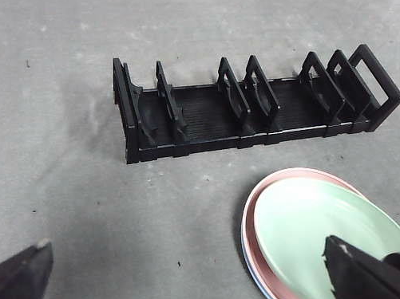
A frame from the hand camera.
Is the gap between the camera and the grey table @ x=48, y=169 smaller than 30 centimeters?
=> Nope
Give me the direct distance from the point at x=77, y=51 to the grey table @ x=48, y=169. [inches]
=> 8.8 inches
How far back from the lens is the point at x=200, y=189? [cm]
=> 48.0 centimeters
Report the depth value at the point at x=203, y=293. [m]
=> 0.404 meters
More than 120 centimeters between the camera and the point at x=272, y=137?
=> Nope
